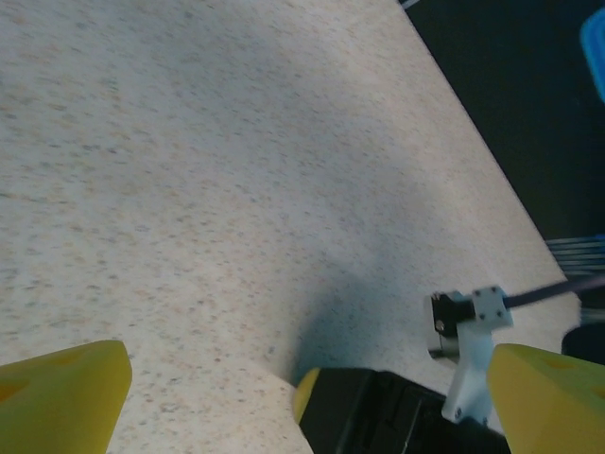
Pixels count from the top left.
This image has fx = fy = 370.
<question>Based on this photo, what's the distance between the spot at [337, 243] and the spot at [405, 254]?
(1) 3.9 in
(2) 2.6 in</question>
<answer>(1)</answer>
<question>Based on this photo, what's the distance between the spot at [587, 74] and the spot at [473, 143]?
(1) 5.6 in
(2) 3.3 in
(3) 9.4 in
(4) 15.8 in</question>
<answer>(1)</answer>
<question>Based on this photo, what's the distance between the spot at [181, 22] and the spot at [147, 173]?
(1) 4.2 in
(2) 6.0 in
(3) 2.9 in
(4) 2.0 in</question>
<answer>(1)</answer>
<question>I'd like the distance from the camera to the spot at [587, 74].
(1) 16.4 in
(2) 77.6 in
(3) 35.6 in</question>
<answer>(1)</answer>
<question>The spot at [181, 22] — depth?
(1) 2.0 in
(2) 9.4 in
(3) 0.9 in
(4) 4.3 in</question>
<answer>(2)</answer>
